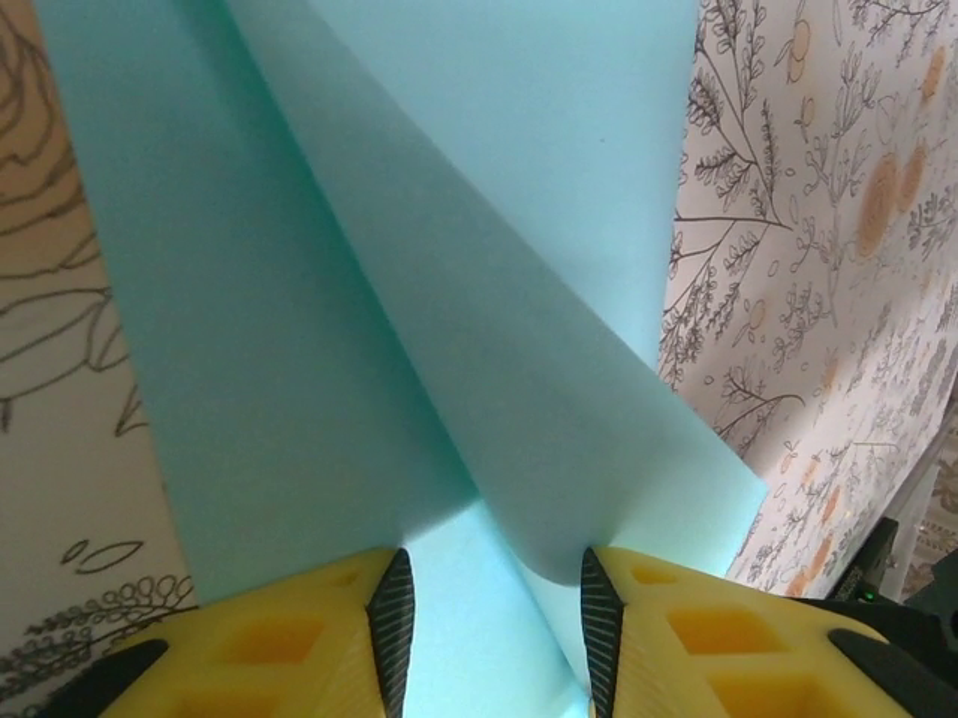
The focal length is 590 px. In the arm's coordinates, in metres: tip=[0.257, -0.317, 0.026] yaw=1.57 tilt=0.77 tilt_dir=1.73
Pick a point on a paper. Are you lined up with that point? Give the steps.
Paper: at (300, 374)
Going straight down, the gripper lands at: (450, 542)
Gap right in the picture: about -0.023 m
Gap up in the picture: about 0.038 m
Picture right, in the arm's axes = (cos(yaw), sin(yaw)) = (cos(1.57), sin(1.57)) = (0.001, 1.000)
Picture up, in the arm's axes = (-sin(yaw), cos(yaw)) = (-1.000, 0.001)
Move = gap right * picture right + gap up * picture up = -0.023 * (0.001, 1.000) + 0.038 * (-1.000, 0.001) = (-0.038, -0.023) m
New position = tip + move = (0.257, -0.317) + (-0.038, -0.023) = (0.219, -0.340) m
Length of the move = sqrt((-0.038)^2 + (-0.023)^2) = 0.044 m
Lined up (within 0.02 m)? 0.044 >= 0.02, so no
